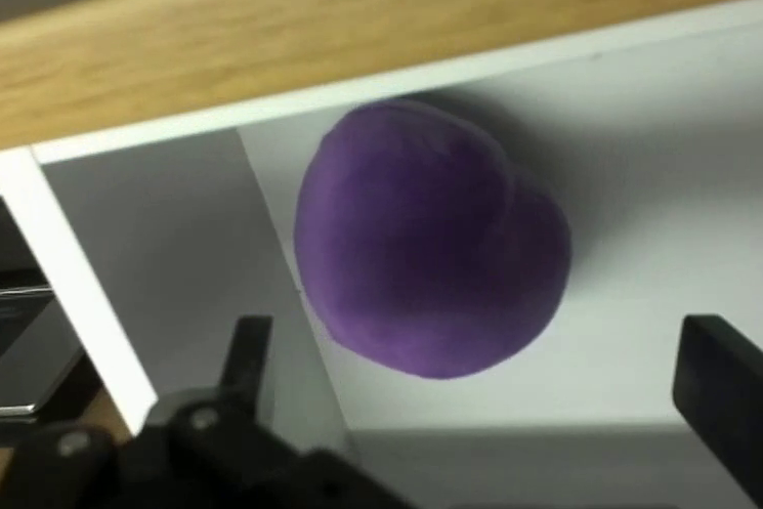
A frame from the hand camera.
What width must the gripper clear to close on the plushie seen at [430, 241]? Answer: Around 7.6 cm across.
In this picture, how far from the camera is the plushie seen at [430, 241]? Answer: I'd estimate 18.5 cm.
